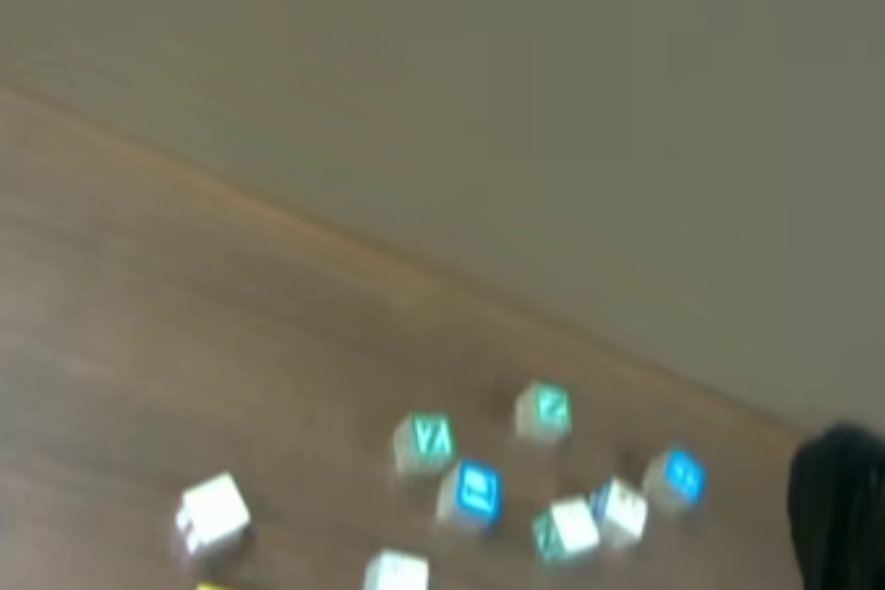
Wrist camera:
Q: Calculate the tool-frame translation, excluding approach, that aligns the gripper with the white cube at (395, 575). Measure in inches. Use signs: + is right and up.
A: [-0.2, -14.1]
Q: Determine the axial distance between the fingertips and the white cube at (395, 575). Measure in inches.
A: 10.6
